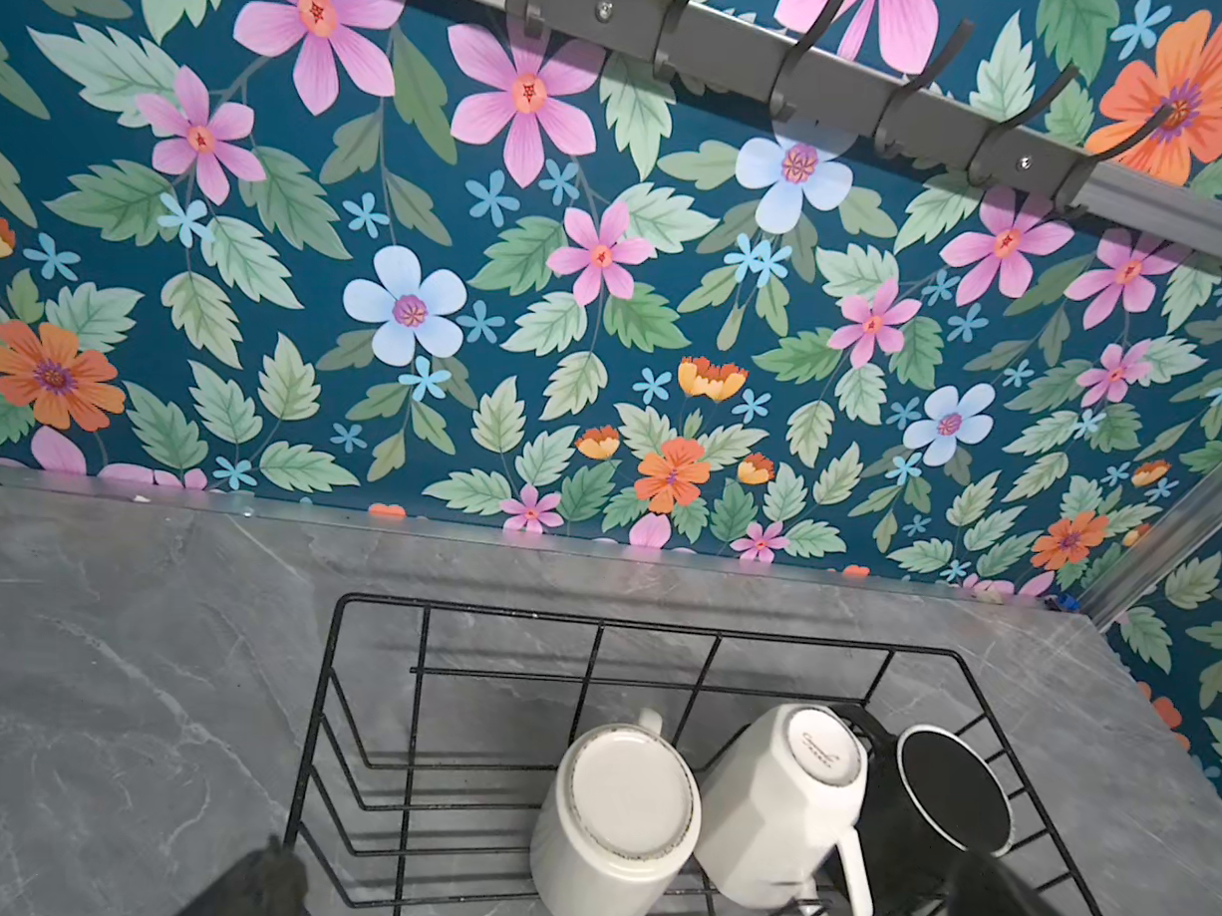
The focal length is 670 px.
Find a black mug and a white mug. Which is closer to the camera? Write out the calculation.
Black mug: at (937, 809), depth ≈ 39.3 cm
White mug: at (618, 821), depth ≈ 35.1 cm
Depths: 35.1 < 39.3
Closer: white mug
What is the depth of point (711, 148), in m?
0.460
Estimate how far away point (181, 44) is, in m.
0.384
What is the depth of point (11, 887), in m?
0.346
